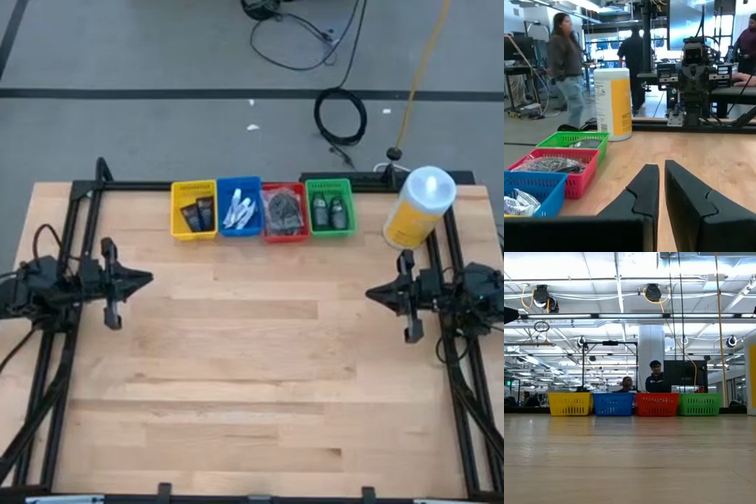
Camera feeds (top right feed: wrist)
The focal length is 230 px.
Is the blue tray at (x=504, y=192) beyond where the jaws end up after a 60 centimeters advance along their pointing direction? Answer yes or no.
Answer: No.
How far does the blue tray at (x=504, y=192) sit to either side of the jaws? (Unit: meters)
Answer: 0.256 meters to the left to line up with the blue tray at (x=504, y=192).
